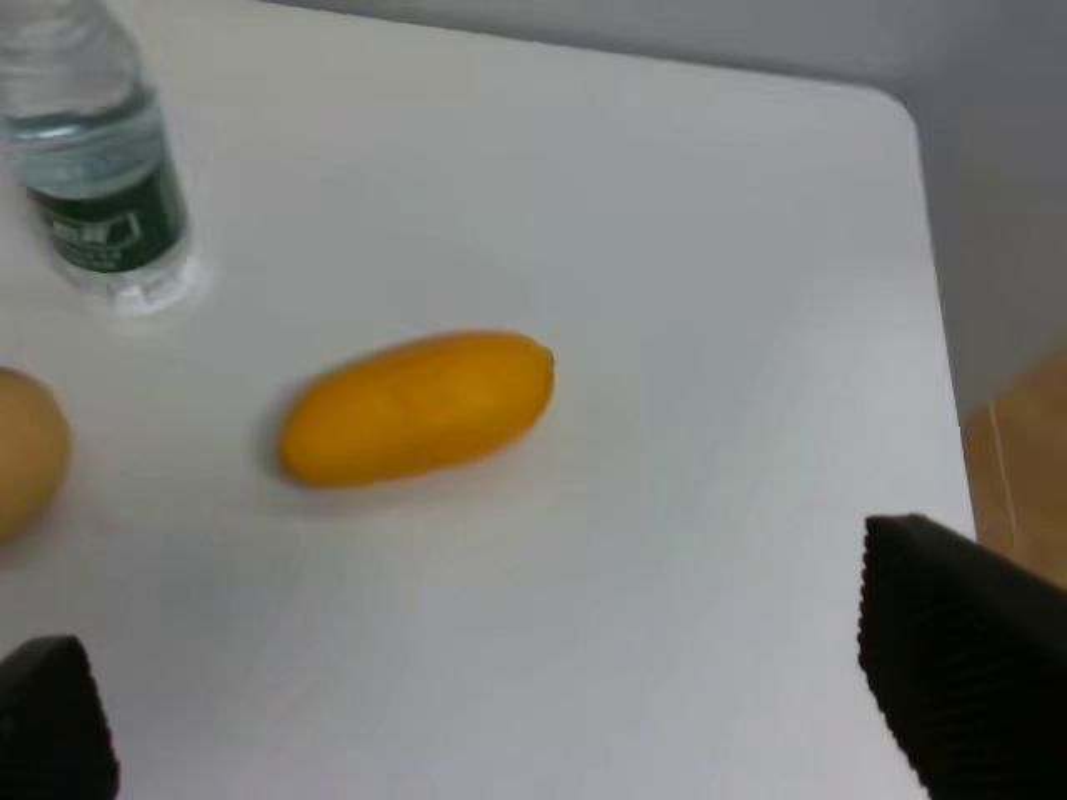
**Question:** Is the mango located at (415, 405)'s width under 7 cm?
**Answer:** yes

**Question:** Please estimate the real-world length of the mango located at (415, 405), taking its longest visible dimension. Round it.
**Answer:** Around 11 cm long.

